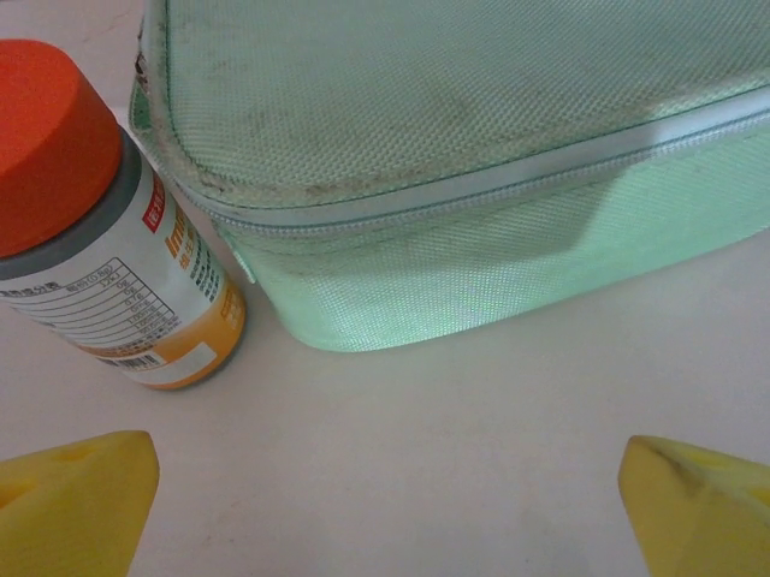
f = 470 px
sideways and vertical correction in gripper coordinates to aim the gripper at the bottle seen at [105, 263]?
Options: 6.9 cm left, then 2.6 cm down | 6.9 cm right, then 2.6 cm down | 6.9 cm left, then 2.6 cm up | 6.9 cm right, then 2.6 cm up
6.9 cm left, then 2.6 cm up

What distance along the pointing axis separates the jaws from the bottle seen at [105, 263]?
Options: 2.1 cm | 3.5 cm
3.5 cm

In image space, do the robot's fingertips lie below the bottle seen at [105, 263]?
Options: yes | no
yes

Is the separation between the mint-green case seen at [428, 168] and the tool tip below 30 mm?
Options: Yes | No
No

